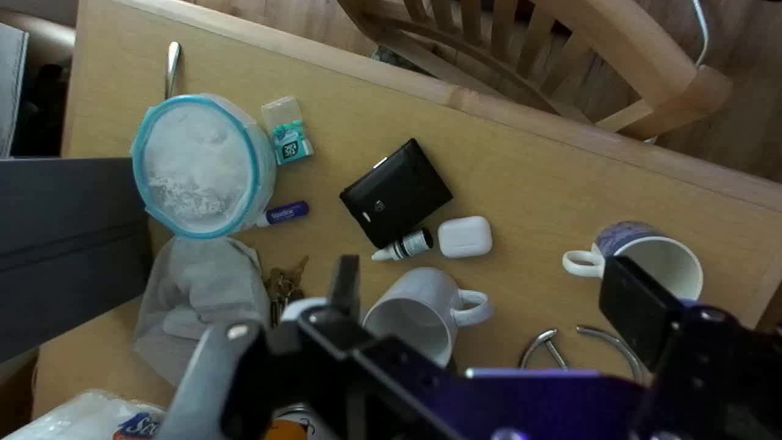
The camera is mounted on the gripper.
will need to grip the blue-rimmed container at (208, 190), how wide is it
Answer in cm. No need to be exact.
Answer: Roughly 16 centimeters.
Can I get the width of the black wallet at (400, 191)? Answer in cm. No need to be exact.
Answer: Just about 11 centimeters.
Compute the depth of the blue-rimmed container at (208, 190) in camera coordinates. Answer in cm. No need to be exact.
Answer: I'd say 51 centimeters.
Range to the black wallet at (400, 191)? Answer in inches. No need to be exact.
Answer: About 20 inches from the camera.
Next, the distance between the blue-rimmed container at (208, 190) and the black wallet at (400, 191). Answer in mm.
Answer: 219 millimeters
